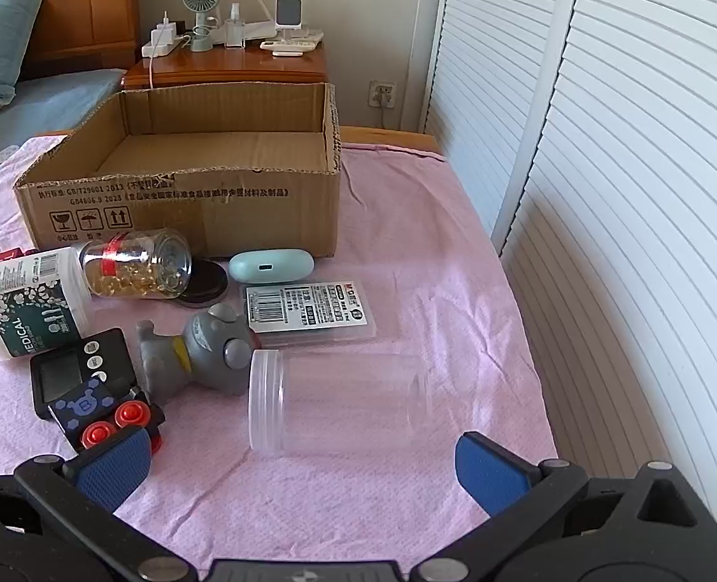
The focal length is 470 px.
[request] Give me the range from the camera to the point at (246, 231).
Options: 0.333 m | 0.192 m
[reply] 0.333 m
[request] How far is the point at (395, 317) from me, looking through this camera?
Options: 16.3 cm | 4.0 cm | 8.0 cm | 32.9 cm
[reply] 32.9 cm
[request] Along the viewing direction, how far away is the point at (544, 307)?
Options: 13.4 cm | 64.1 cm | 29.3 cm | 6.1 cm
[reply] 64.1 cm
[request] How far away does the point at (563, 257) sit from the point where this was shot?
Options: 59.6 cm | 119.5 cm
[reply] 59.6 cm
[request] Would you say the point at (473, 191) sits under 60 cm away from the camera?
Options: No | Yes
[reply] No
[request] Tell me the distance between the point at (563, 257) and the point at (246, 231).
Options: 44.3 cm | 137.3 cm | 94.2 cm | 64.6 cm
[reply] 44.3 cm
